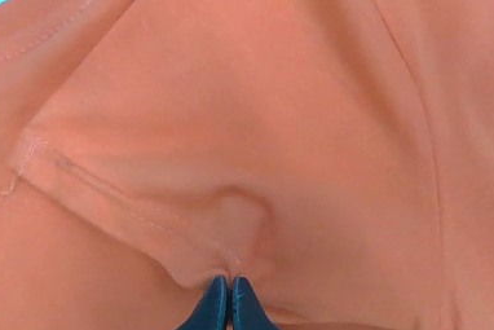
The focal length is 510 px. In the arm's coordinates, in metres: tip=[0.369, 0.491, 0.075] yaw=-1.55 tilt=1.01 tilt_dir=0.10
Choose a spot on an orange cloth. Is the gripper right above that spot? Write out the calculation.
Orange cloth: at (307, 101)
Where the gripper would land: (245, 288)
Offset right in the picture ≈ 0.025 m
Offset up in the picture ≈ 0.074 m
Picture right, in the arm's axes = (cos(yaw), sin(yaw)) = (cos(-1.55), sin(-1.55)) = (0.021, -1.000)
Picture up, in the arm's axes = (-sin(yaw), cos(yaw)) = (1.000, 0.021)
Move = offset right × picture right + offset up × picture up = 0.025 × (0.021, -1.000) + 0.074 × (1.000, 0.021) = (0.075, -0.023) m
New position = tip + move = (0.369, 0.491) + (0.075, -0.023) = (0.444, 0.468) m
Length of the move = √(0.075² + (-0.023)²) = 0.078 m
Lined up (within 0.02 m)? 0.078 ≥ 0.02, so no
